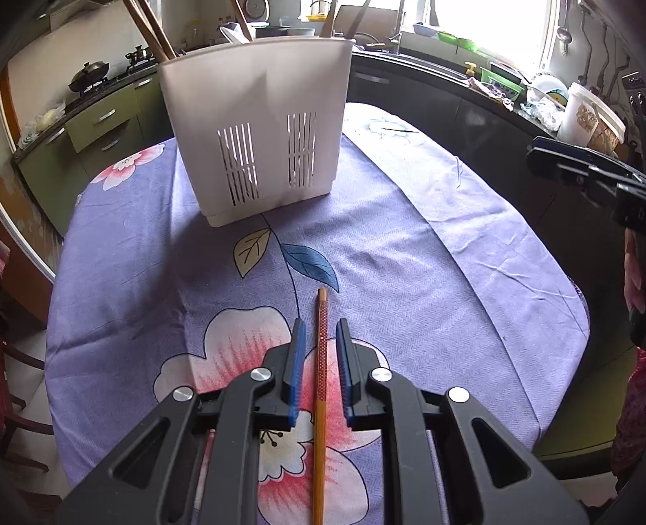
### What distance separates the single orange-brown chopstick located at column 320, row 389 from the camera in cm? No need to be exact. Digits only.
14

### i need the depth for the purple floral tablecloth located at column 424, row 259
[cm] No need to be exact. Digits only.
21

### Would you say the point at column 487, row 151 or the point at column 350, row 56 is farther from the camera?
point at column 487, row 151

### How much distance separates the camera from the white utensil holder located at column 256, row 133 in cm? No need to be exact. Digits only.
16

### Tell me how far it is between the single orange-brown chopstick located at column 320, row 389 and the purple floral tablecloth located at column 424, row 259. [cm] No need to be exact. Digits only.
14

### Which has more distance from the camera: the point at column 340, row 438 or the point at column 495, row 288?
point at column 495, row 288

### How far apart are the point at column 403, row 340 and the white utensil holder located at column 256, row 133 in real space, point to point in cm? No need to be exact. Digits only.
19

### If I'm looking through this camera, how far away is the point at column 530, row 261 in cm? No need to be exact. Digits only.
22

